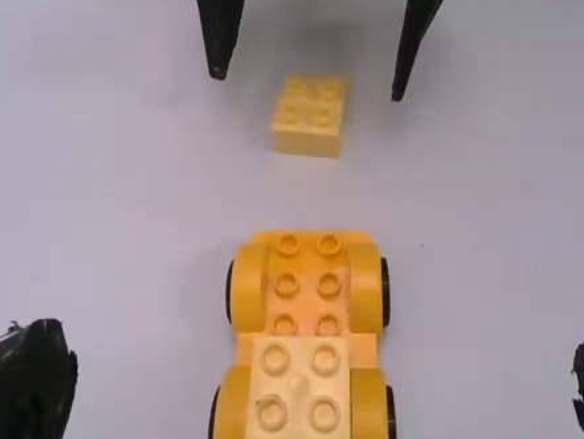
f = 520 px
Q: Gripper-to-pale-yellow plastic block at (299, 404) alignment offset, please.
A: 0.006 m to the left, 0.065 m down.
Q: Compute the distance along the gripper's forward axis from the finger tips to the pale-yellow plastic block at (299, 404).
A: 0.041 m.
